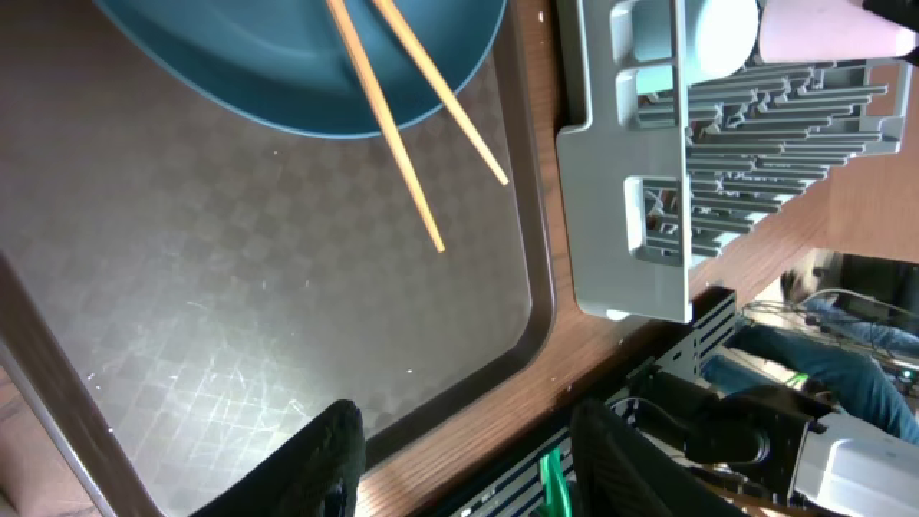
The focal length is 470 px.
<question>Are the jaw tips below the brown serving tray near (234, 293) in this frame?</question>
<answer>Yes.</answer>
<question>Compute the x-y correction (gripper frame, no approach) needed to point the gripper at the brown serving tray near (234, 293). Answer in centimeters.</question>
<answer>You'd move 11.8 centimeters to the left and 5.0 centimeters down.</answer>
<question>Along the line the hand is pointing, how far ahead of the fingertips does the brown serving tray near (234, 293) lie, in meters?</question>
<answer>It's 0.138 meters.</answer>
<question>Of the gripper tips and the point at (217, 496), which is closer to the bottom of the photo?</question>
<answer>The point at (217, 496) is closer to the bottom edge than the gripper tips.</answer>
